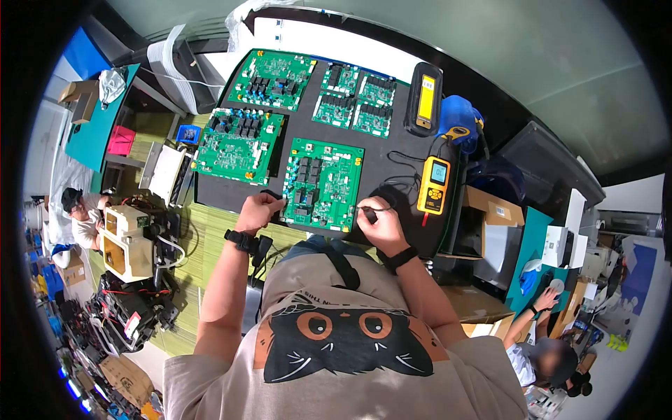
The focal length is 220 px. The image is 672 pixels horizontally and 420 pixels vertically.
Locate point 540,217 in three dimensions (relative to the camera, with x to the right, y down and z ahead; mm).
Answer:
(929, 22, 752)

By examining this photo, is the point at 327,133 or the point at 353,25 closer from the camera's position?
the point at 327,133

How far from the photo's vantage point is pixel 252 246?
40.1cm

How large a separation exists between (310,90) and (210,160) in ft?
1.003

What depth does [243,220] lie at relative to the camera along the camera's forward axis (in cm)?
39.1

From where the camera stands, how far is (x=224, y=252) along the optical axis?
0.346 m

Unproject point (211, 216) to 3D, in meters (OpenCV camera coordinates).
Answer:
(-0.941, 0.021, 1.227)

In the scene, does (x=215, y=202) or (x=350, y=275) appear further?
(x=215, y=202)

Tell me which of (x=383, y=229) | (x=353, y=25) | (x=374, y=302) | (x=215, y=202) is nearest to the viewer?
(x=374, y=302)

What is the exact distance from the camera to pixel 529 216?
0.739m

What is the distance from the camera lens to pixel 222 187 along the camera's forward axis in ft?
1.509

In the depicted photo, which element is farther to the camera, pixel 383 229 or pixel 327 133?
pixel 327 133

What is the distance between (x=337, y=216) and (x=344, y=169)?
0.110m

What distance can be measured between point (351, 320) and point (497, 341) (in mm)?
258

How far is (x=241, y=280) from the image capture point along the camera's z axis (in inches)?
13.97

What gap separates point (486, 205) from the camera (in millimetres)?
646

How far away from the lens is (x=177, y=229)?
112.7cm

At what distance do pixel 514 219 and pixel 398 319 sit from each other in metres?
0.802

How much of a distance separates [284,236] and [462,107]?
120.5 centimetres

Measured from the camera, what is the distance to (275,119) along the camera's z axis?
1.496ft

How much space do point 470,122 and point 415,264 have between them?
0.380 meters

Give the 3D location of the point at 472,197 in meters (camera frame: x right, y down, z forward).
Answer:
(0.405, -0.051, 0.635)

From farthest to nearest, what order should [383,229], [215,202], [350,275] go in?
[215,202]
[383,229]
[350,275]
